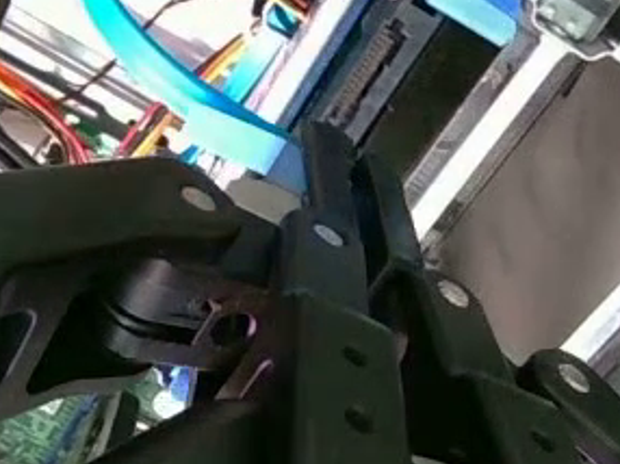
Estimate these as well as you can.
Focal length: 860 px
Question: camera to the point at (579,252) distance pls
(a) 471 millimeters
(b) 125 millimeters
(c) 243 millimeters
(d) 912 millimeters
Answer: c

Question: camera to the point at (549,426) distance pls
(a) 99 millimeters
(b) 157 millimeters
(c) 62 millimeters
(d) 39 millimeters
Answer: a

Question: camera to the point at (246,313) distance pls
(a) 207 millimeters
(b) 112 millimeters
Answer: b

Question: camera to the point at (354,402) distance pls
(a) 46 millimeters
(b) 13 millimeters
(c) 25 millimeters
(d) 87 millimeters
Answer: d

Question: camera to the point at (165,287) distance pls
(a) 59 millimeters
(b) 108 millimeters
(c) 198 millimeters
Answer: b

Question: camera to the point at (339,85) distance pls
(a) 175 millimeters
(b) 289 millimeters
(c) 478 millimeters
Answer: a

